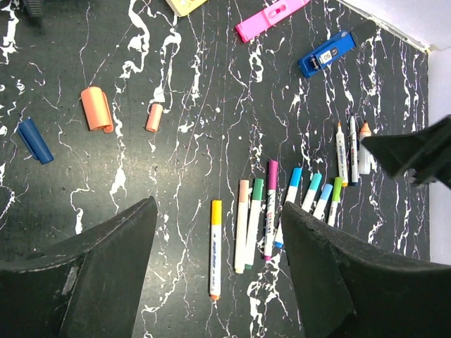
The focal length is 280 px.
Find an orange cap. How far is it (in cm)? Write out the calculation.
Location: (157, 108)
Opposite edges: (150, 131), (158, 104)
Apparent size = sqrt((158 - 150)^2 + (131 - 104)^2) = 28 px
Real size: about 3.2 cm
Depth = focal length * real size / apparent size = 280 * 3.2 / 28 = 32.0 cm
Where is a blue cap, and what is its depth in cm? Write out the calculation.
Location: (30, 135)
Opposite edges: (22, 121), (47, 163)
Apparent size = sqrt((47 - 22)^2 + (163 - 121)^2) = 49 px
Real size: about 4.1 cm
Depth = focal length * real size / apparent size = 280 * 4.1 / 49 = 23.4 cm
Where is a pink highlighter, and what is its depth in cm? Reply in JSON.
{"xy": [257, 24], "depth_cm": 39.5}
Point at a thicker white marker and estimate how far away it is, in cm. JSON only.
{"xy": [309, 198], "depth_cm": 43.4}
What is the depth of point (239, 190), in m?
0.371
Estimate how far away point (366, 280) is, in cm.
6.2
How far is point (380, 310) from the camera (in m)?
0.059
